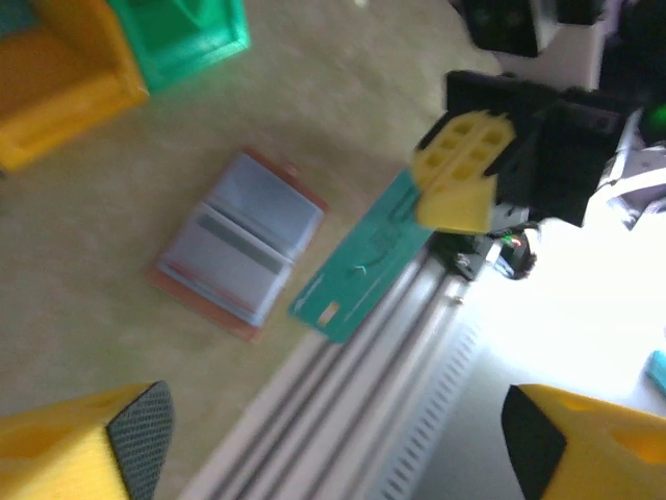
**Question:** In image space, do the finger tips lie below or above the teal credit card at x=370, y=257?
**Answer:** Below

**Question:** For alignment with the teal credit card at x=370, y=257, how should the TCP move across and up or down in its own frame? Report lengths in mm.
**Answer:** Right 15 mm, then down 28 mm

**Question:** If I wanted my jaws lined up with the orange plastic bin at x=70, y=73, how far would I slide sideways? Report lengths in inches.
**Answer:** Left 8.9 in

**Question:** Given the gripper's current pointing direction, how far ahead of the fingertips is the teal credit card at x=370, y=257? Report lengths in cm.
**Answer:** Roughly 10.4 cm

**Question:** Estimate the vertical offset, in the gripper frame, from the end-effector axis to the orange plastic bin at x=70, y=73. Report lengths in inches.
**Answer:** Up 1.4 in

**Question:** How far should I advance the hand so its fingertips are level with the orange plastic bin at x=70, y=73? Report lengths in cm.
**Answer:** Roughly 29.3 cm

